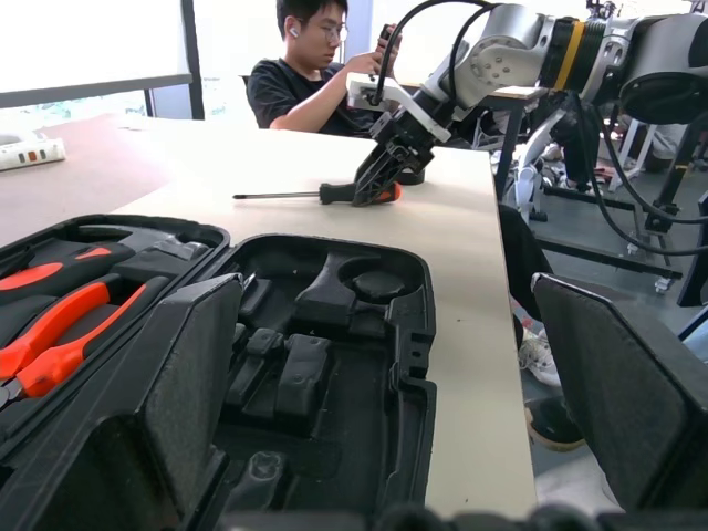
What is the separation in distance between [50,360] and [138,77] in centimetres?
122.6

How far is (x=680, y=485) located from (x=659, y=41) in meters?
0.37

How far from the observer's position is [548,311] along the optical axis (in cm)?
9.7

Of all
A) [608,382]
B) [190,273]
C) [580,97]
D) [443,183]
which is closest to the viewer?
[608,382]

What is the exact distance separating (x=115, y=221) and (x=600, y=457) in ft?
1.20

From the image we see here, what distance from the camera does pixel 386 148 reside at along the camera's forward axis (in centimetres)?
44.5

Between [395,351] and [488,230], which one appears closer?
[395,351]

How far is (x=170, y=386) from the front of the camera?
0.211 ft

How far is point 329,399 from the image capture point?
0.698 feet

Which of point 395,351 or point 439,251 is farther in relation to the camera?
point 439,251

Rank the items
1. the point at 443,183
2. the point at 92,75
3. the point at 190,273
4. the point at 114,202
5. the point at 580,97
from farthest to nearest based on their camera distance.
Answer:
1. the point at 92,75
2. the point at 443,183
3. the point at 114,202
4. the point at 580,97
5. the point at 190,273

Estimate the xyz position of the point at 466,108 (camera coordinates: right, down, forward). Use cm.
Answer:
(10.9, -15.4, 41.7)

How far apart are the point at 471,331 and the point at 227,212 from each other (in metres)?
0.28

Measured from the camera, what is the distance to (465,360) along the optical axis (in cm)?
25.9

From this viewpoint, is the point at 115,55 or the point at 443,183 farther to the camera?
the point at 115,55

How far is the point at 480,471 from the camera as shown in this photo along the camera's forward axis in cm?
19.2

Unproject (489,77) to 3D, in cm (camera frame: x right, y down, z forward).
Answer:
(12.0, -16.8, 37.9)

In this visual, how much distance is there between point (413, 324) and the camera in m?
0.24

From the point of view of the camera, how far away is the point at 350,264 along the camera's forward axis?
314 mm

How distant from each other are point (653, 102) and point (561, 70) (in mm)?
73

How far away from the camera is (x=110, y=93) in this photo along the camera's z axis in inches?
43.26

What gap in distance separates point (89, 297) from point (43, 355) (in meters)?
0.06

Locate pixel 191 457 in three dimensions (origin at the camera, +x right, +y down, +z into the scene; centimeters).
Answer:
(-2.6, 3.1, 7.1)
